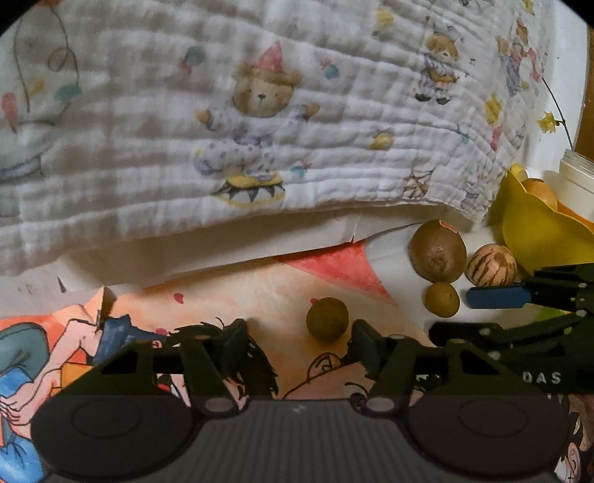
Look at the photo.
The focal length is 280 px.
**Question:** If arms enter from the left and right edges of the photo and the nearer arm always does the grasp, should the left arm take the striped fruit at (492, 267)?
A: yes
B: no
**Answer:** B

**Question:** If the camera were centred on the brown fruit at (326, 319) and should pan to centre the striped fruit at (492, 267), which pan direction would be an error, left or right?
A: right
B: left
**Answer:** B

